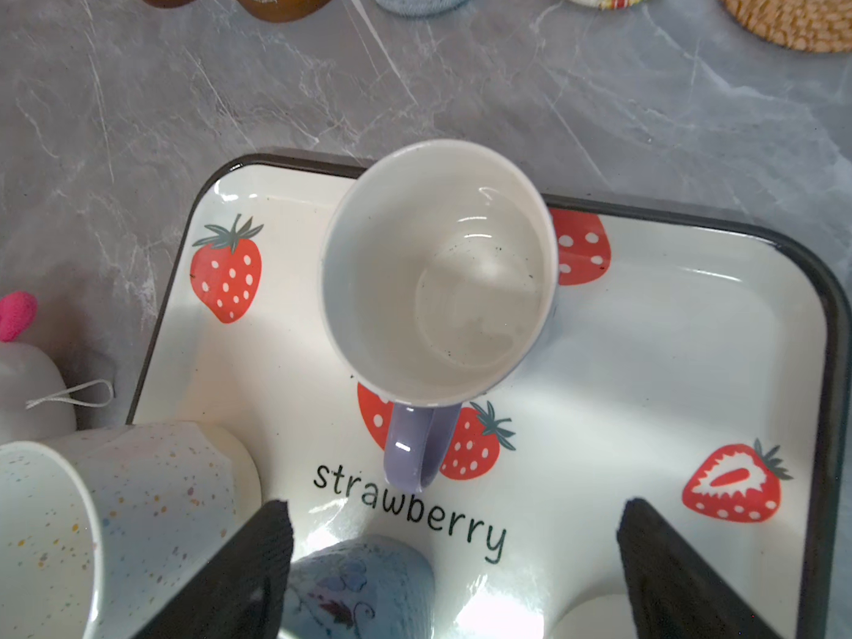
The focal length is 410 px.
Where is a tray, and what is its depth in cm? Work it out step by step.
Pixel: (689, 354)
Endpoints: (140, 377), (838, 480)
Size in the image = √((838 - 140)² + (480 - 377)²) = 706 px
Physical size ≈ 35.5 cm
Distance = focal length · physical size / size in the image = 410 · 35.5 / 706 = 20.6 cm
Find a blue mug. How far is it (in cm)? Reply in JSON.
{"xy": [359, 597], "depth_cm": 14.1}
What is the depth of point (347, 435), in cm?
22.9
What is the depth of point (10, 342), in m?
0.246
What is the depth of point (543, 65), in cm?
24.4
